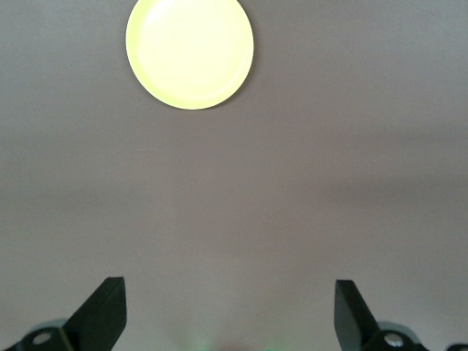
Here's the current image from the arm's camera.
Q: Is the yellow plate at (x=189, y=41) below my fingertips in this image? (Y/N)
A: N.
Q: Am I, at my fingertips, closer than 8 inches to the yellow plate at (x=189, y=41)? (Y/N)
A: N.
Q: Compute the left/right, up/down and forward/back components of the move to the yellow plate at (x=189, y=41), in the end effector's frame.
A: 3.4 inches left / 7.5 inches up / 15.3 inches forward.
